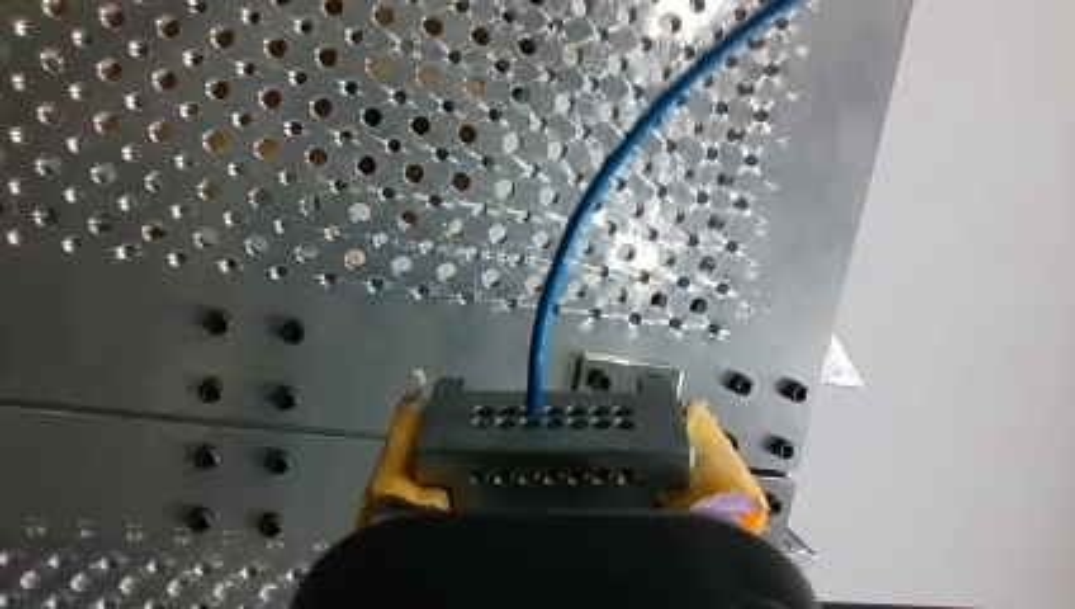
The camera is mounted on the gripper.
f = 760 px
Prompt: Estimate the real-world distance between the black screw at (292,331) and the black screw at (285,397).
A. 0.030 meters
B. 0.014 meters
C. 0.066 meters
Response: A

